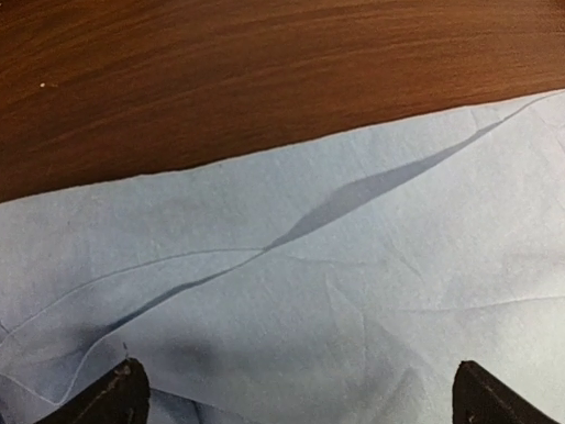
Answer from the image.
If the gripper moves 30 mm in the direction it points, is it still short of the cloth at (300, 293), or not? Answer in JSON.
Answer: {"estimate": true}
